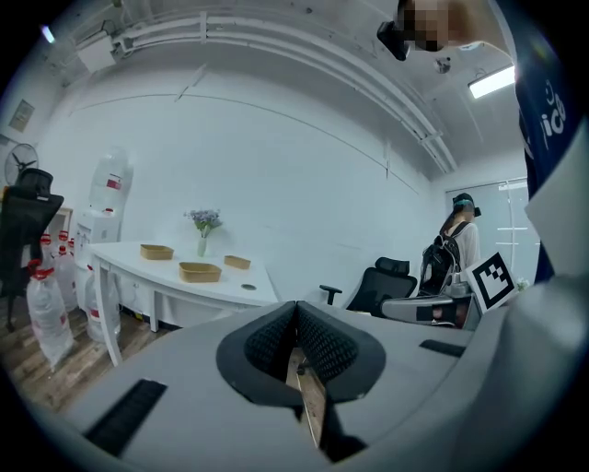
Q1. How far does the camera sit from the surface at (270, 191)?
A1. around 110.0 centimeters

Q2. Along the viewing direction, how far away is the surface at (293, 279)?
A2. around 115.6 centimeters

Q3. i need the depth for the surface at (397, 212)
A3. around 157.2 centimeters

